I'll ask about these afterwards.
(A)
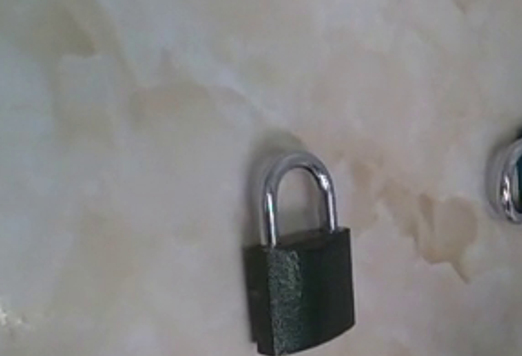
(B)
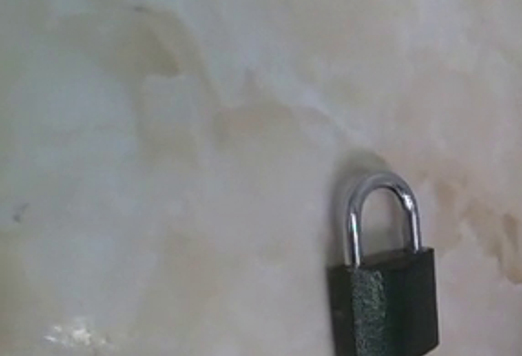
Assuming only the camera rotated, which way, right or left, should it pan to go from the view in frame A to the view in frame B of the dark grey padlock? Left
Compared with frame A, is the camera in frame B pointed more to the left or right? Left
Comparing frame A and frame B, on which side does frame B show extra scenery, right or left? Left
